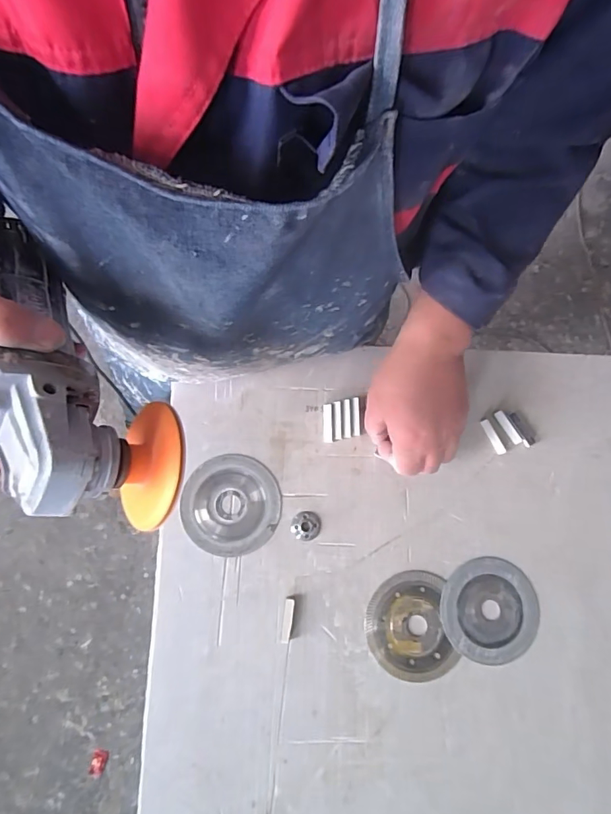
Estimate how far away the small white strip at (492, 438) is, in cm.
47.8
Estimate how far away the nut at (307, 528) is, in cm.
45.2
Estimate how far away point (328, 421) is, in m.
0.470
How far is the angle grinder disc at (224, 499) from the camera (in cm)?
45.3
